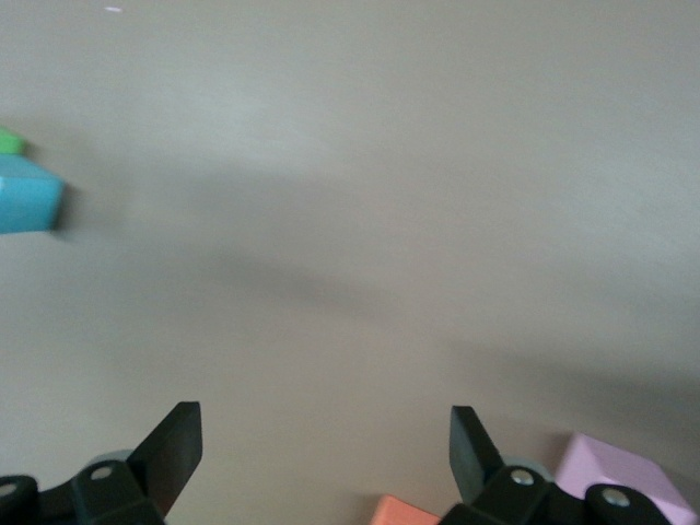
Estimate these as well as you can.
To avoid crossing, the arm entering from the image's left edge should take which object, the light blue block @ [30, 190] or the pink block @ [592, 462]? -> the light blue block
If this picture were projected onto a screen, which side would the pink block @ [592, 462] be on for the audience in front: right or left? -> right
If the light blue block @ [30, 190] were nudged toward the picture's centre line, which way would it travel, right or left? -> right
